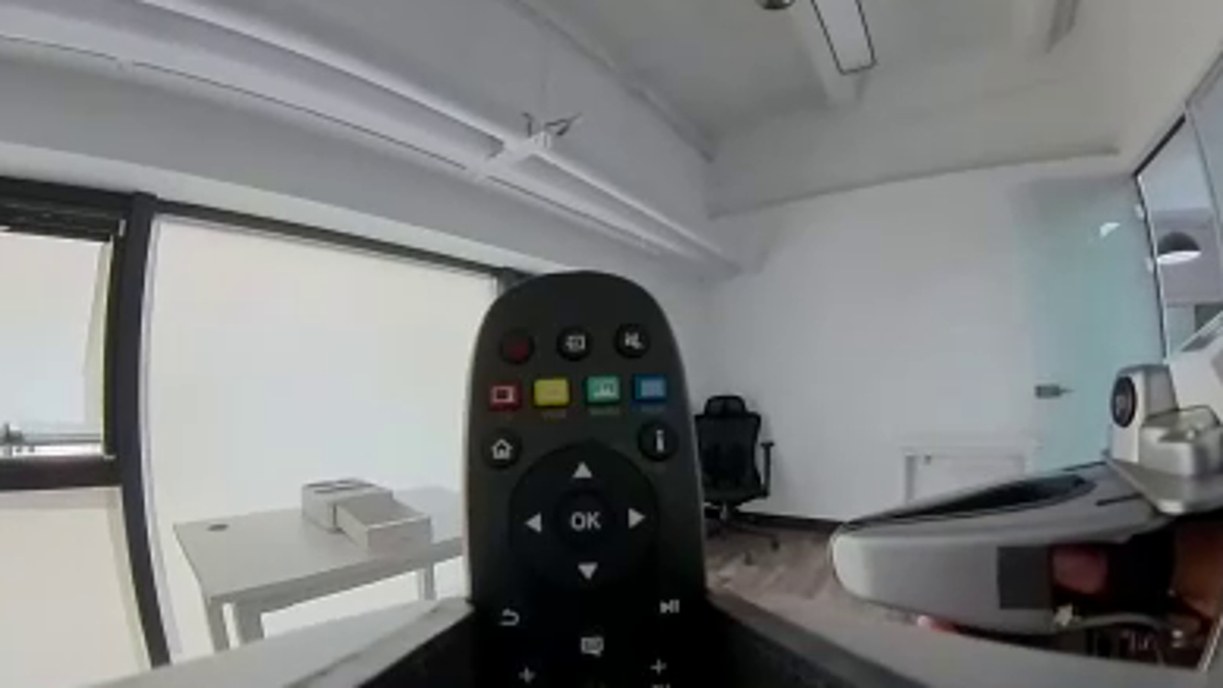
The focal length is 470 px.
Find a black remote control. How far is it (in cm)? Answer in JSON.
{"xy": [583, 444], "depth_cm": 9.4}
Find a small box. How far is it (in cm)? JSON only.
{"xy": [315, 501], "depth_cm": 117.8}
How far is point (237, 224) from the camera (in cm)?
145.0
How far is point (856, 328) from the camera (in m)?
3.012
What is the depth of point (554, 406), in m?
0.095
